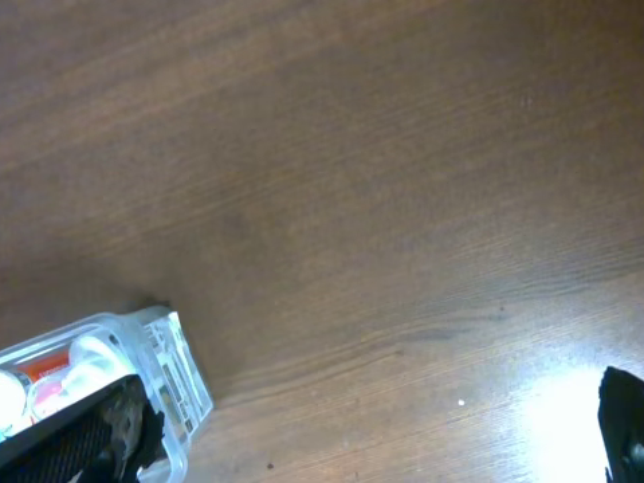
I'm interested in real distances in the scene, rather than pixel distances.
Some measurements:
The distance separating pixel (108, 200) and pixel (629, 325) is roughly 47.5 centimeters.
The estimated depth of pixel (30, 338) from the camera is 41.9 centimeters.
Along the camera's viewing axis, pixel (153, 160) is 39.7 centimeters out.
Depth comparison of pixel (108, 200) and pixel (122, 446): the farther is pixel (108, 200).
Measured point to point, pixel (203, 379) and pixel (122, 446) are 34.0 centimeters apart.
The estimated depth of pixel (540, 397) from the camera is 37.1 centimeters.
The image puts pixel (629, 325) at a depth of 35.9 centimeters.
